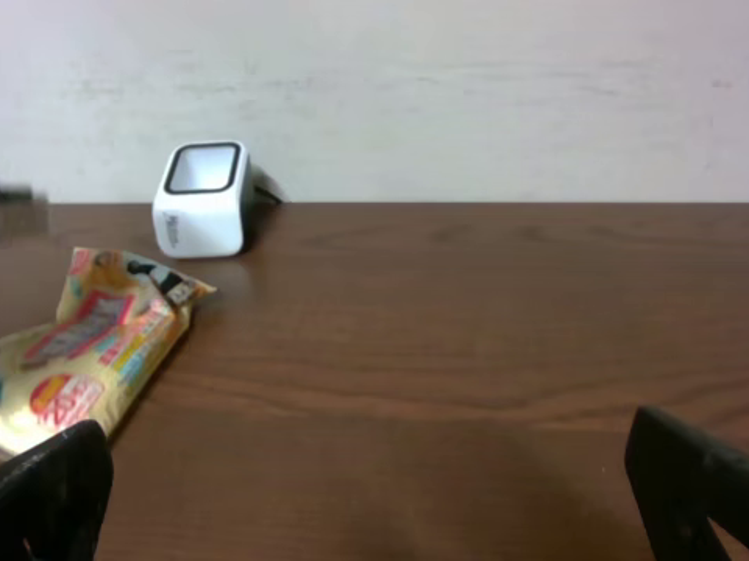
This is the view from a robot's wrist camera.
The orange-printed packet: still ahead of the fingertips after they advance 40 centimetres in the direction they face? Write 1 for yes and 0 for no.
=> 0
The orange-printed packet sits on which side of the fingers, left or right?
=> left
